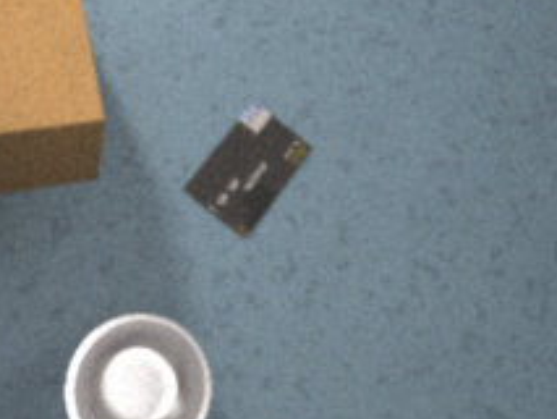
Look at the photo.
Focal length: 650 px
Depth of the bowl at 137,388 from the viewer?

381 mm

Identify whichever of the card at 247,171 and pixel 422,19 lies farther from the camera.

pixel 422,19

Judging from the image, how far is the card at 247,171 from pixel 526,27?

283 mm

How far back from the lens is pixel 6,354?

368 mm

